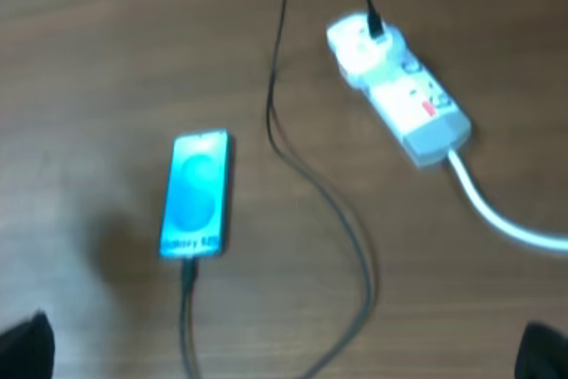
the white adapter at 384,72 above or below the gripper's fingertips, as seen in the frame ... above
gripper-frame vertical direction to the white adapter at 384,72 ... down
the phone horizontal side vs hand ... left
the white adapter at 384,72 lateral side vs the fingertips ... right
